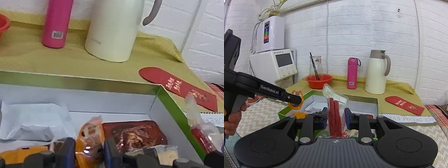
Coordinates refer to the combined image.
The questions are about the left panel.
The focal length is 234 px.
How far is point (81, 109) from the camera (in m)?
0.390
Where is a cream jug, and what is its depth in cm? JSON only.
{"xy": [117, 16], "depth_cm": 56.9}
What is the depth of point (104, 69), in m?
0.579
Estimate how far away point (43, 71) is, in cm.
48.9
